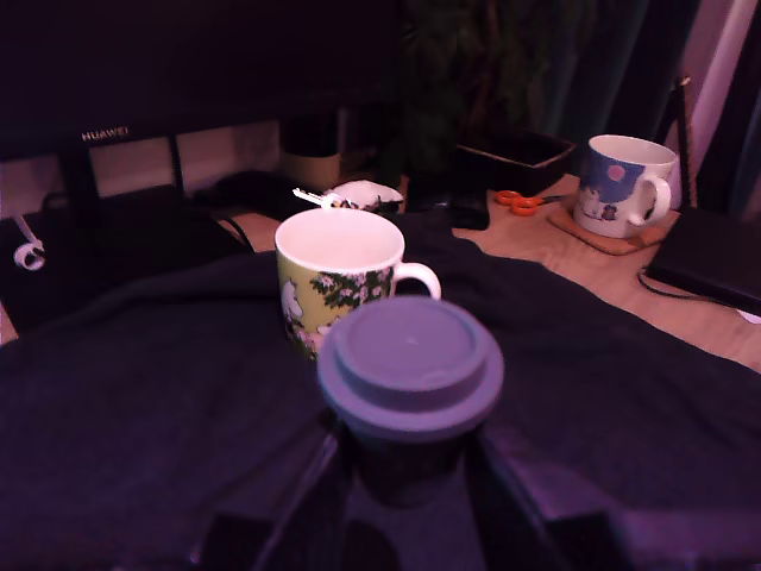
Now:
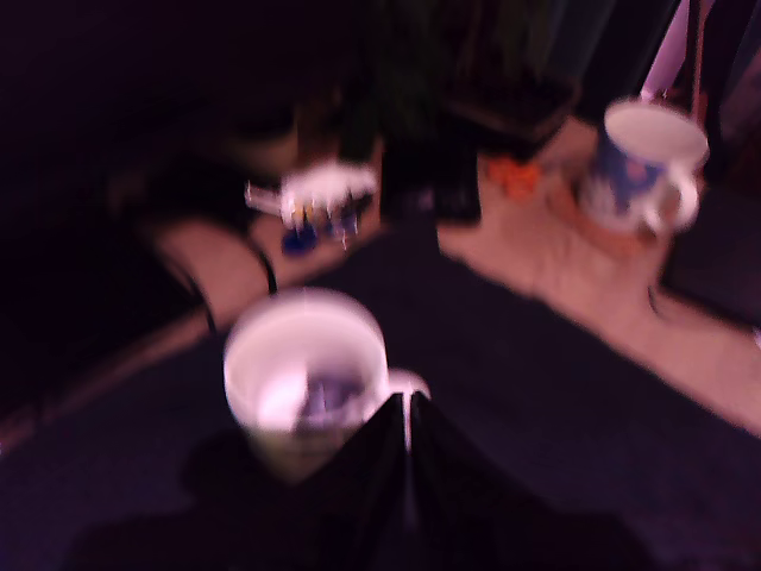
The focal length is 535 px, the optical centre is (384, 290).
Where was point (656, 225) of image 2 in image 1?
[639, 223]
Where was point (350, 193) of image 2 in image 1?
[379, 198]
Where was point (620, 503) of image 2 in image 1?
[610, 393]
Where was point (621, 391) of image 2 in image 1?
[611, 324]
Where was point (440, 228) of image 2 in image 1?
[454, 229]
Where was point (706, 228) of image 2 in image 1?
[687, 234]
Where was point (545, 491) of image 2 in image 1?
[541, 380]
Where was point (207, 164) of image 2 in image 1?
[265, 176]
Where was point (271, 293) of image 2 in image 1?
hidden
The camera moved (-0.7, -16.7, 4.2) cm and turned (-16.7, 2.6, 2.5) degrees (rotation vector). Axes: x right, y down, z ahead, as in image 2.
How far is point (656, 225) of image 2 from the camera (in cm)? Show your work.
In image 1: (639, 223)
Lens distortion: small
With the camera's turn undone = (639, 223) rotated by (16.7, -2.6, -2.5) degrees = (623, 45)
Disparity in y = 45 - 225 = -180 px
Pixels from centre = 45 - 290 = -245 px
Depth = (focal length * move down - pixels from centre * move ahead) / disparity = (535 * (-16.7) - (-245) * 4.2) / (-180) = (-8934.5 - (-1029)) / (-180) = -7905.5 / (-180) = 43.9 cm
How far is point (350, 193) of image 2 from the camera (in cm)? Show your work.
In image 1: (379, 198)
Lens distortion: small
With the camera's turn undone = (379, 198) rotated by (16.7, -2.6, -2.5) degrees = (345, 24)
Disparity in y = 24 - 193 = -169 px
Pixels from centre = 24 - 290 = -266 px
Depth = (focal length * move down - pixels from centre * move ahead) / disparity = (535 * (-16.7) - (-266) * 4.2) / (-169) = (-8934.5 - (-1117.2)) / (-169) = -7817.3 / (-169) = 46.3 cm
